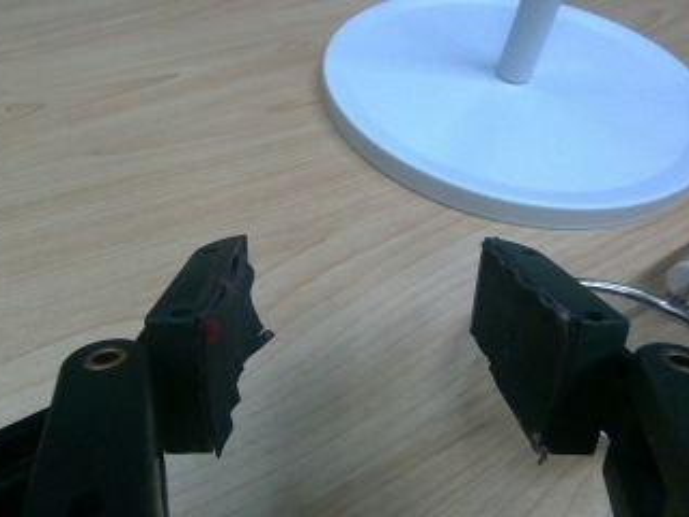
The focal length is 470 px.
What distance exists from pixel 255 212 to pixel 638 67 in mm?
239

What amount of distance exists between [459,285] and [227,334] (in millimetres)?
123

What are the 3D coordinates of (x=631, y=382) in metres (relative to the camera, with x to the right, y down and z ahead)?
(0.042, 0.018, 0.070)

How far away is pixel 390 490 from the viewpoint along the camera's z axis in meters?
0.14

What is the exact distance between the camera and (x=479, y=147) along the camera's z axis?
0.735 feet

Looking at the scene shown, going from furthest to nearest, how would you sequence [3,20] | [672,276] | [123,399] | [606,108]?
[3,20] → [606,108] → [672,276] → [123,399]

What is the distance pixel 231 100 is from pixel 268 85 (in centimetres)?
2.4

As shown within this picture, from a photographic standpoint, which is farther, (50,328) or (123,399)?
(50,328)

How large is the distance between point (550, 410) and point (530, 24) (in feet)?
0.72

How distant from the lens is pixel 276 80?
26.5 cm

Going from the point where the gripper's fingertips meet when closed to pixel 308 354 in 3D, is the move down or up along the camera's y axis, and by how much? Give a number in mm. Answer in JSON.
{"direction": "down", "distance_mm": 31}

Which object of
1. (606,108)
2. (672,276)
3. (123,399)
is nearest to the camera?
(123,399)

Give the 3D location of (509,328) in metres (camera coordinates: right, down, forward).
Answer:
(0.031, 0.013, 0.091)

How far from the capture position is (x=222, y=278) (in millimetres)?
84

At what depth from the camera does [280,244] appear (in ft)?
0.63

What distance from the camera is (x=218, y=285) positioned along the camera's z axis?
81mm

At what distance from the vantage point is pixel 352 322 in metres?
0.17

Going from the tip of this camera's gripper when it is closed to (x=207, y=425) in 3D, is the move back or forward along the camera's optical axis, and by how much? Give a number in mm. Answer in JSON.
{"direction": "back", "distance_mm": 37}

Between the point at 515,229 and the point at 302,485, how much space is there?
0.14m

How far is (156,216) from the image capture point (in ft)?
0.65

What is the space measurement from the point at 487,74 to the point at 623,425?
0.23 metres

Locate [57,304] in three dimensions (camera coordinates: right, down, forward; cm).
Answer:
(-10.7, 1.7, 16.7)

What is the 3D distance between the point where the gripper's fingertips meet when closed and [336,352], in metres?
0.06

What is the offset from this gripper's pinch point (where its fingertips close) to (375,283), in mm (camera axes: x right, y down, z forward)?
(8, 8, 72)

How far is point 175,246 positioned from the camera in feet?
0.62

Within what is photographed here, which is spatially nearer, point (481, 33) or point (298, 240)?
point (298, 240)
